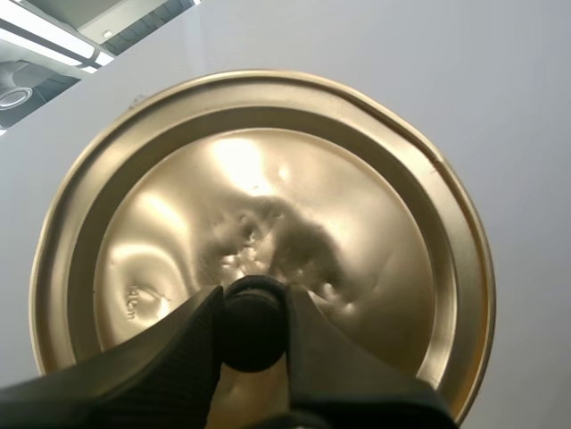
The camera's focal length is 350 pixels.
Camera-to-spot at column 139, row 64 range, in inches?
13.2

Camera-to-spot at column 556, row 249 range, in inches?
13.1

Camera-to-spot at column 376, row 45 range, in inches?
12.8

